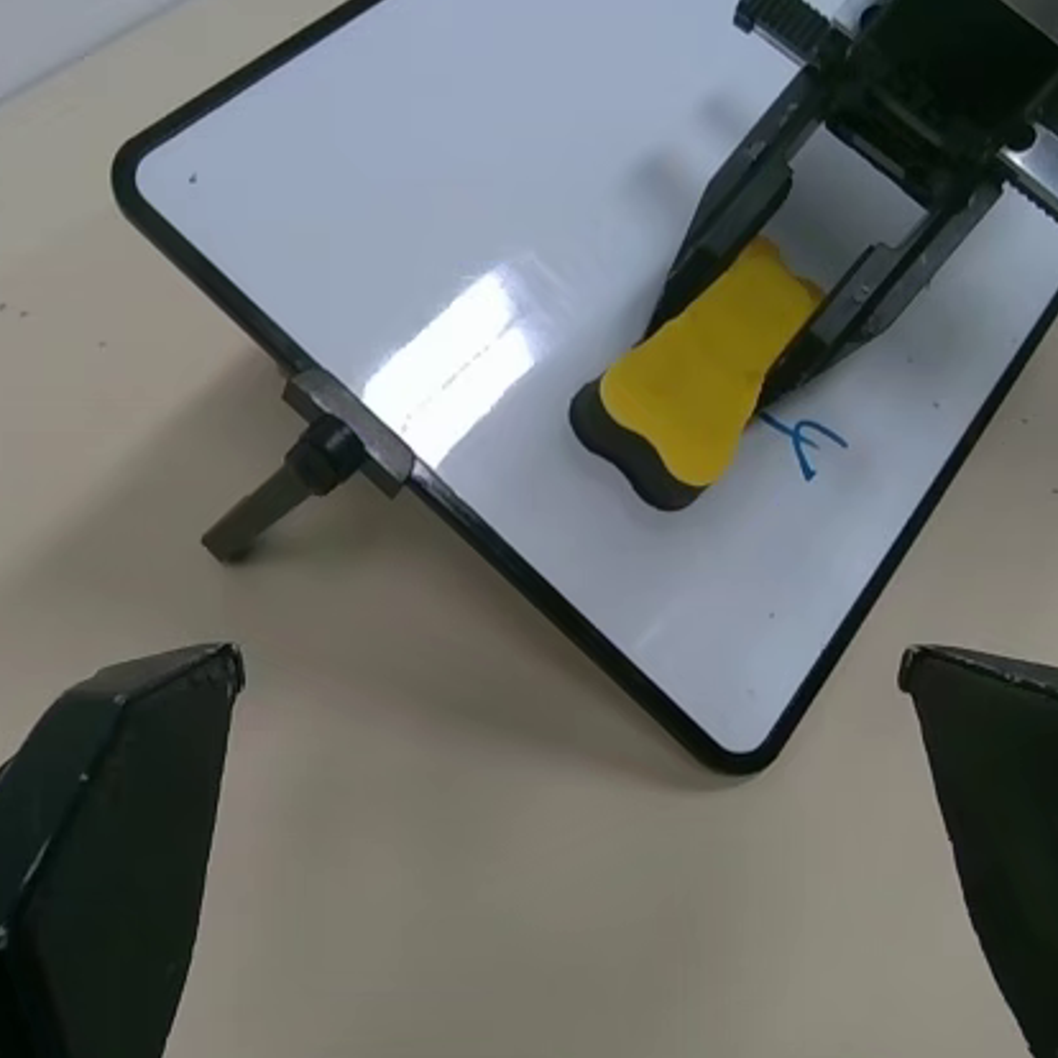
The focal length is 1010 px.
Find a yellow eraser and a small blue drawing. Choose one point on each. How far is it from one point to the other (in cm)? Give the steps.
Yellow eraser: pixel (711, 374), depth: about 23.4 cm
Small blue drawing: pixel (801, 440), depth: about 26.1 cm
Difference across the image: about 3.1 cm
Depth difference = 26.1 - 23.4 = 2.7 cm
Distance = sqrt(difference across the image^2 + depth difference^2) = sqrt(3.1^2 + 2.7^2) = 4.1 cm
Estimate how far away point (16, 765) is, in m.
0.07
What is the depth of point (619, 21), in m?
0.28
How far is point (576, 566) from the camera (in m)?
0.23
